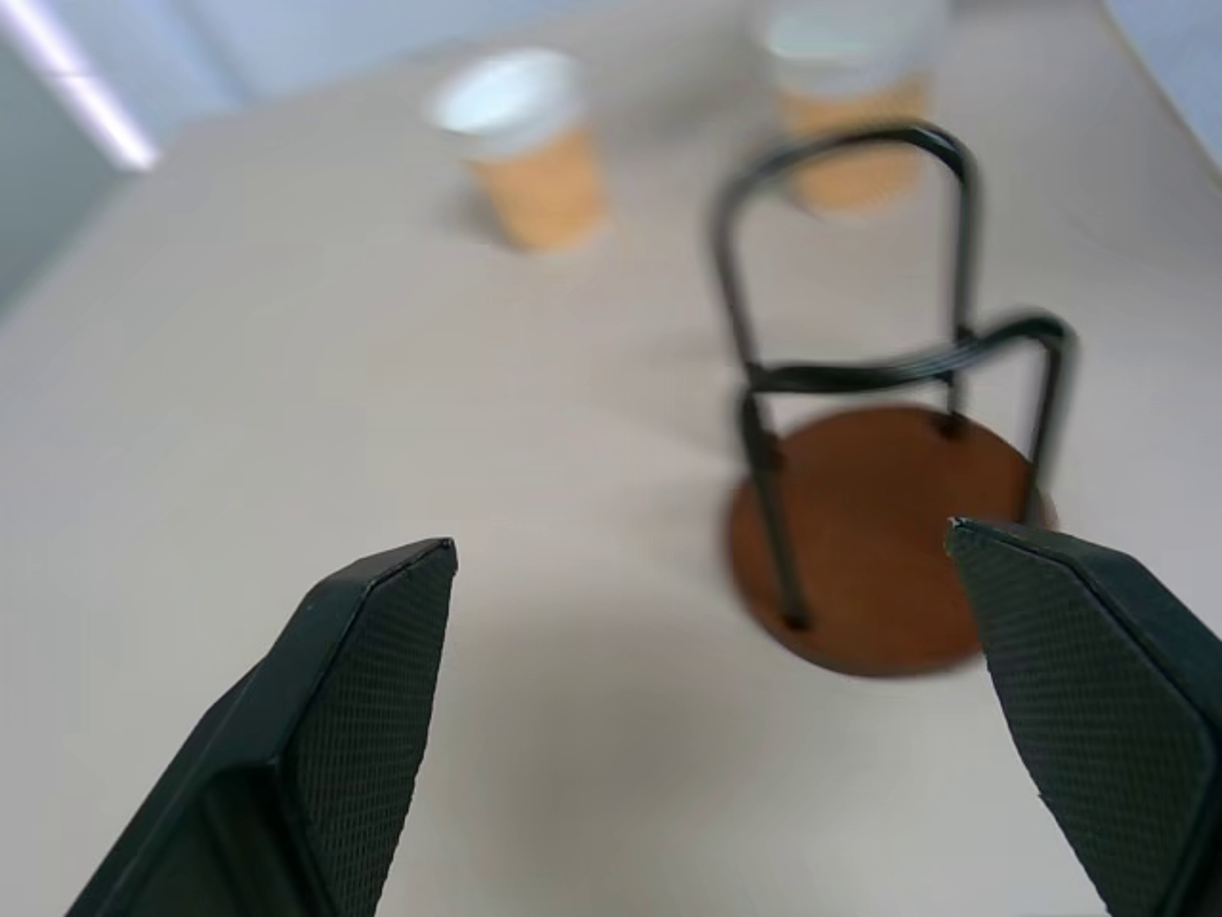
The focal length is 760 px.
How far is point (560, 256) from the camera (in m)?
0.393
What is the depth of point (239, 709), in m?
0.063
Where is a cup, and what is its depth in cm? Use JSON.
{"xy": [510, 109], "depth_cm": 37.1}
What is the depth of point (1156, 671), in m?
0.064
